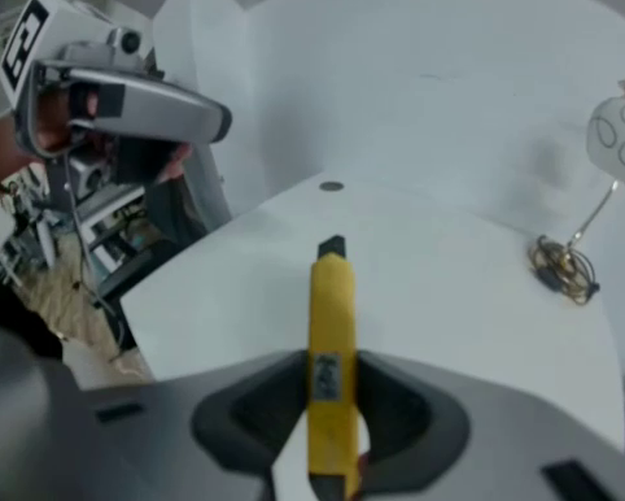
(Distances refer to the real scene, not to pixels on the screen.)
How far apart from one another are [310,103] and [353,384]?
2.171 ft

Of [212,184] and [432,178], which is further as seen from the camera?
[212,184]

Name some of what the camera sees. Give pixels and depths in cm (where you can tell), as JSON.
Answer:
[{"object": "lamp", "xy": [623, 138]}, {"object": "yellow knife", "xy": [332, 347], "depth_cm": 10.9}]

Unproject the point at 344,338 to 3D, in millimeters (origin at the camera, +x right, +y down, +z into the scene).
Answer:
(19, 53, 111)

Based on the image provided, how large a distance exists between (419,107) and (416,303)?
43.4cm

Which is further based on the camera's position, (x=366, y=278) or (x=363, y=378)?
(x=366, y=278)

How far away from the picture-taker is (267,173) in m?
0.807

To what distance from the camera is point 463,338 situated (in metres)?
0.192

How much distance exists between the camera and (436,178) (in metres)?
0.426

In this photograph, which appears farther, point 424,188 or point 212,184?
point 212,184

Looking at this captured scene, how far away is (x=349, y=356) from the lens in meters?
0.106

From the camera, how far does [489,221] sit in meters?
0.375

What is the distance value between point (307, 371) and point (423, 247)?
30.9 centimetres

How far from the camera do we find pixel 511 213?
0.338 meters

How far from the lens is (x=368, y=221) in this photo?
1.287 ft

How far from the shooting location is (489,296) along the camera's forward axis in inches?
8.99

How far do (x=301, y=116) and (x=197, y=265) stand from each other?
53.0 centimetres

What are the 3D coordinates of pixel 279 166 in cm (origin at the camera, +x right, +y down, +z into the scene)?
(-13.4, -33.1, 74.2)
